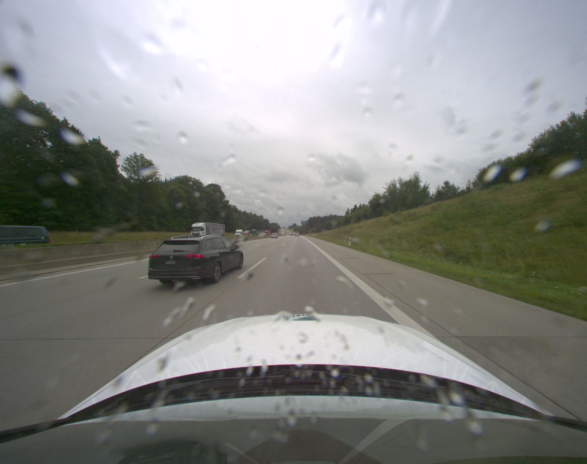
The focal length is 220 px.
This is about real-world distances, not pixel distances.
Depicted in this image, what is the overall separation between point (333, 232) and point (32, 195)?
6716cm

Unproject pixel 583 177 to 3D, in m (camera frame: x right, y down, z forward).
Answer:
(19.80, -3.61, 15.21)

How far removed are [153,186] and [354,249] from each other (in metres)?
77.0

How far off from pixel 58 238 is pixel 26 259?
24.7 feet

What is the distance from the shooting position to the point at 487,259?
406 inches

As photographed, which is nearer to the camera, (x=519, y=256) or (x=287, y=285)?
(x=287, y=285)

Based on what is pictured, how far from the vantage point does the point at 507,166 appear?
35.5 metres

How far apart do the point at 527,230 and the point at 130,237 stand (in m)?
54.5

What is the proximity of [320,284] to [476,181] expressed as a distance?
176 ft

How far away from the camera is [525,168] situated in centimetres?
3366

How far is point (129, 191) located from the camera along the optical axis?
62356 mm

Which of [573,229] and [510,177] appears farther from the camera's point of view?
[510,177]

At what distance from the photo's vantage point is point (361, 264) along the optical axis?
10340 millimetres

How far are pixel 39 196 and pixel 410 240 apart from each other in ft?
193

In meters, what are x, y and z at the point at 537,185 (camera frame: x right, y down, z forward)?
(19.85, -3.67, 18.21)

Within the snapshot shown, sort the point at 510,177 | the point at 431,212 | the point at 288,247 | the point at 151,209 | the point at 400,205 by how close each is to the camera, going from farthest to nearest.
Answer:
the point at 151,209 > the point at 400,205 > the point at 510,177 > the point at 431,212 > the point at 288,247

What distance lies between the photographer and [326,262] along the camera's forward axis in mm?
11167

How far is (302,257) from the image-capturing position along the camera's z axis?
13.4 metres

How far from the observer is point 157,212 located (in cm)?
7291

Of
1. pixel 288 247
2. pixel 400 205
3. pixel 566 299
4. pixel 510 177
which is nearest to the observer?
pixel 566 299

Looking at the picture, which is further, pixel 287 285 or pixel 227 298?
pixel 287 285

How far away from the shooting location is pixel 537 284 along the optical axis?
7002 millimetres

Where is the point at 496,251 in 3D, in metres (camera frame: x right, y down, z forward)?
(9.60, 1.00, 10.63)
